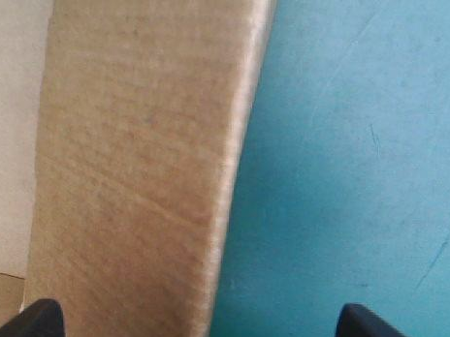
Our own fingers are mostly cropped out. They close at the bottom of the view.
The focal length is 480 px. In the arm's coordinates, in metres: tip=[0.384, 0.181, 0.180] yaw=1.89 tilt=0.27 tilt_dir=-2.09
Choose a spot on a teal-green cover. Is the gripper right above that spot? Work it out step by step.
Teal-green cover: pixel (370, 194)
Going straight down, the gripper lands at: (199, 335)
Error right in the picture ≈ 0.056 m
Error up in the picture ≈ 0.027 m
Picture right, in the arm's axes = (cos(yaw), sin(yaw)) = (cos(1.89), sin(1.89)) = (-0.314, 0.949)
Picture up, in the arm's axes = (-sin(yaw), cos(yaw)) = (-0.949, -0.314)
Move = error right × picture right + error up × picture up = 0.056 × (-0.314, 0.949) + 0.027 × (-0.949, -0.314) = (-0.043, 0.045) m
Target = tip + move = (0.384, 0.181) + (-0.043, 0.045) = (0.341, 0.226) m
Length of the move = √((-0.043)² + 0.045²) = 0.062 m
Lined up (within 0.02 m)? 0.062 ≥ 0.02, so no
